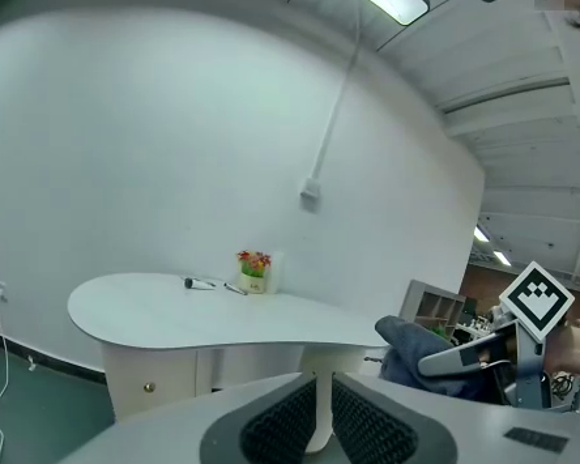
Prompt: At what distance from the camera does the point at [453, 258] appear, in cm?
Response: 153 cm

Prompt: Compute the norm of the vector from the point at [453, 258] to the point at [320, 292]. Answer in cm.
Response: 148 cm

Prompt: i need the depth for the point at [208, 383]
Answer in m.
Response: 0.56 m

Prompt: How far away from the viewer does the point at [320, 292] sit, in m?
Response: 1.12 m

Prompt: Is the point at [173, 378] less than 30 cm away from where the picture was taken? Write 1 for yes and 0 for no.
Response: 0

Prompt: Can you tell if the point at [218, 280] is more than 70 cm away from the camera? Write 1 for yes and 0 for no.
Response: 1

